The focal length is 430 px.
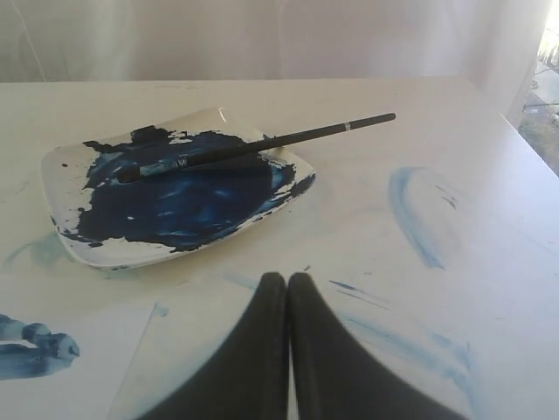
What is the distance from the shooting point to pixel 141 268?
360 mm

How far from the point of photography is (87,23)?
764 millimetres

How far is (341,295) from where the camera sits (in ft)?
1.077

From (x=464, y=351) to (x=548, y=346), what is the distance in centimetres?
5.6

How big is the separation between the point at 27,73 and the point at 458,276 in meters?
0.843

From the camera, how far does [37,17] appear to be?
76.8 centimetres

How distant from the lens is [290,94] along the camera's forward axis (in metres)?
0.659

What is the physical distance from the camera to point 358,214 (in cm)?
40.9

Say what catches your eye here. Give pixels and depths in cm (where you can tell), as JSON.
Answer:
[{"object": "blue triangle", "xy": [35, 351], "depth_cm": 29.8}, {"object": "paper", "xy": [97, 351], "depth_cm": 29.6}, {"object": "clear square dish", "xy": [61, 171]}, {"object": "brush", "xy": [263, 144], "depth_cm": 48.2}]

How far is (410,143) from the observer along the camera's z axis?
20.34 inches

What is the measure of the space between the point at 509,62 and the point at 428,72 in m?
0.130

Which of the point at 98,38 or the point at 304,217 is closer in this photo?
the point at 304,217

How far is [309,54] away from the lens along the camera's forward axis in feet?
2.517

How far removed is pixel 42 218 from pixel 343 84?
0.467 m

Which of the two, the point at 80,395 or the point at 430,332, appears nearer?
the point at 80,395

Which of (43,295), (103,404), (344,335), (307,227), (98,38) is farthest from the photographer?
(98,38)

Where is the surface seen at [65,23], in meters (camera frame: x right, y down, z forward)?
(-0.378, -0.297, 0.769)

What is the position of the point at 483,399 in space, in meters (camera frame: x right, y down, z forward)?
(0.122, 0.124, 0.259)
